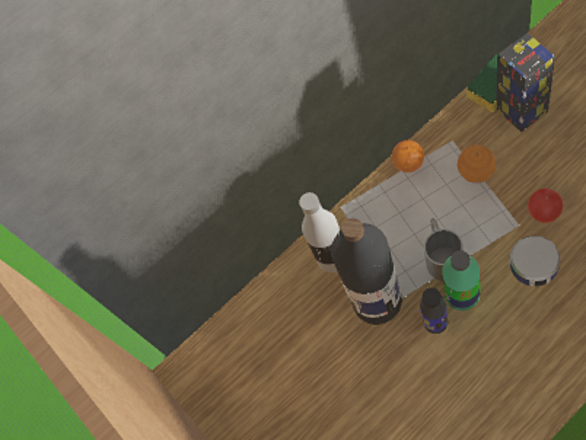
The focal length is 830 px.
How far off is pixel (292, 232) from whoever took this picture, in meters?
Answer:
2.28 m
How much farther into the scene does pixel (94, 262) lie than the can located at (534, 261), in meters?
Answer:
0.38 m
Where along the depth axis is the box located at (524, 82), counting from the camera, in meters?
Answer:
1.39 m
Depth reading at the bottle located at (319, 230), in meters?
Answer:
1.35 m
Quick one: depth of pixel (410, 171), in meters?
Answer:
1.52 m
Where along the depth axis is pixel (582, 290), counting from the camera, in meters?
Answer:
1.38 m
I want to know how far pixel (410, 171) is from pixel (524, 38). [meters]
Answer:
0.31 m
